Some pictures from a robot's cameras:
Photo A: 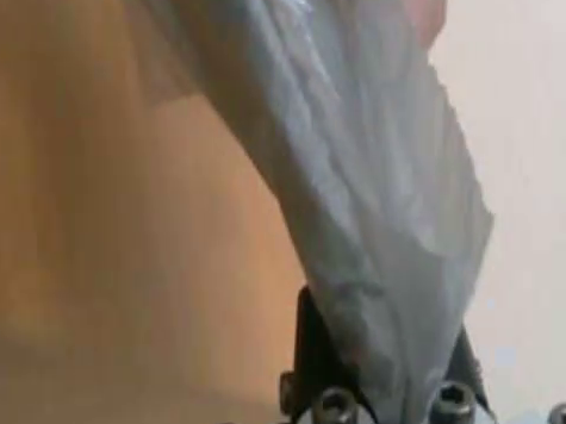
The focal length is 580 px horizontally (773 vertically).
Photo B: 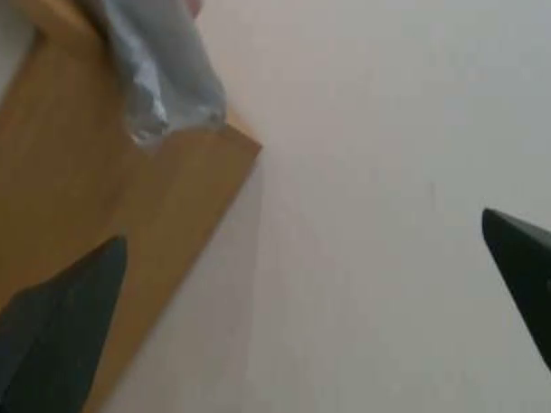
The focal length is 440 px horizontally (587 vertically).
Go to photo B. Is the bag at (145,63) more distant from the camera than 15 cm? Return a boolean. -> True
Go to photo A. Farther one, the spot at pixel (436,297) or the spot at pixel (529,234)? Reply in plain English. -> Farther: the spot at pixel (529,234)
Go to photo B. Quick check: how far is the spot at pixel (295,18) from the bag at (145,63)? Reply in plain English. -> Just about 32.6 cm.
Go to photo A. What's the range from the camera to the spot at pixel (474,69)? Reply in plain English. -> The spot at pixel (474,69) sits about 42.5 cm away.
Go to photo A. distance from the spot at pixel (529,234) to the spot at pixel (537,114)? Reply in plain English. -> Around 6.7 cm, point to point.
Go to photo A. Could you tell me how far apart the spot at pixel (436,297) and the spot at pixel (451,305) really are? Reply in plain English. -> 0.3 cm or so.
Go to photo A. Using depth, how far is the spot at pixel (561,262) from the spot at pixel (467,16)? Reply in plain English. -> 16.0 cm
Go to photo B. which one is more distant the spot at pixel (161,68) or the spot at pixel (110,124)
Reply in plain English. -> The spot at pixel (110,124) lies farther out.
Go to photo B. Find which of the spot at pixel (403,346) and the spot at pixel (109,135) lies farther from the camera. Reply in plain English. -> I think the spot at pixel (403,346).
